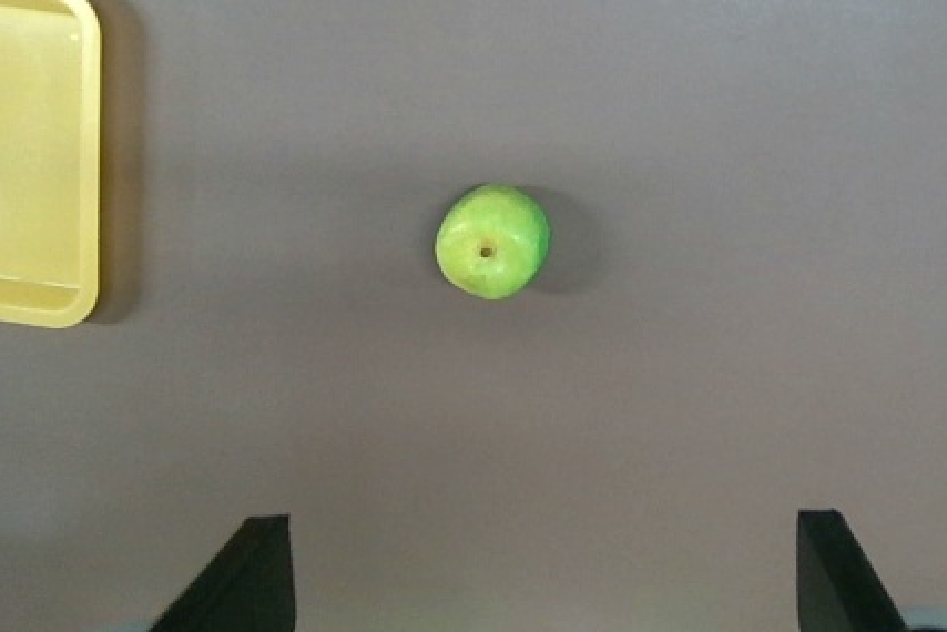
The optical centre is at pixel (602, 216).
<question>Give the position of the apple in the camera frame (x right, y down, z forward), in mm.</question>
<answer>(-77, 22, 599)</answer>
